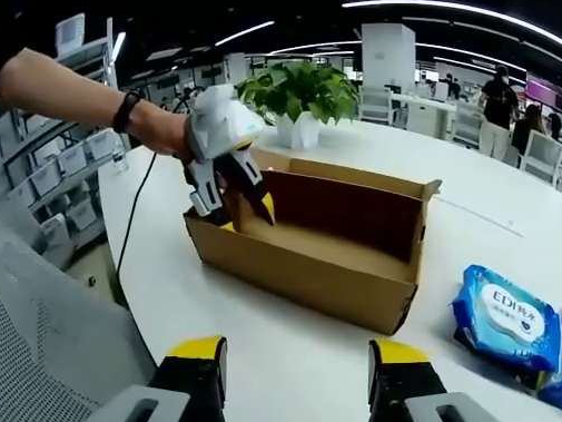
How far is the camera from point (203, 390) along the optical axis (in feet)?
0.197

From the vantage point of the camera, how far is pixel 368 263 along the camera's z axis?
0.996 ft

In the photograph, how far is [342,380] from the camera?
177 mm

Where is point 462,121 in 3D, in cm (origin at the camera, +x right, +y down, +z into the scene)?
(224.1, -119.1, 216.0)

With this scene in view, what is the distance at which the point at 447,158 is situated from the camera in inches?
25.71

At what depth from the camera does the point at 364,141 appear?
79.7 cm

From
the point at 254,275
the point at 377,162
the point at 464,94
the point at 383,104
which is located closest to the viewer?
the point at 254,275

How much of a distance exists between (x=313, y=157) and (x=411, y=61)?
5.286 m

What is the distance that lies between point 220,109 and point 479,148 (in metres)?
3.083

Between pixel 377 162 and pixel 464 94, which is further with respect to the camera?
pixel 464 94

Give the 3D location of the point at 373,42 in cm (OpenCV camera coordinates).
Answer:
(200.5, -392.9, 408.2)

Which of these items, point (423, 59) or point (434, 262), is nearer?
point (434, 262)

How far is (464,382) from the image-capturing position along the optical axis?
0.135 m

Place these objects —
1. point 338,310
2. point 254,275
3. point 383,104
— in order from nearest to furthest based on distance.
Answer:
point 338,310 < point 254,275 < point 383,104

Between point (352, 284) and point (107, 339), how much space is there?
0.288 m

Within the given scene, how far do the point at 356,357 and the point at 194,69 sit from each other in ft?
21.177

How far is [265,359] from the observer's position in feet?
0.677

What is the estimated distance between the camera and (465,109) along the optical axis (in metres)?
2.063

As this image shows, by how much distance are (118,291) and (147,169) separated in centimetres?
99.5

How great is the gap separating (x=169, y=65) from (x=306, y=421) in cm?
651.7

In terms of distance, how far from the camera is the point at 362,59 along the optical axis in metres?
4.569

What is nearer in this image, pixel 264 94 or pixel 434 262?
pixel 434 262

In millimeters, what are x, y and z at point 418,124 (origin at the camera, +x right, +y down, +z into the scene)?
(1794, -1195, 2583)
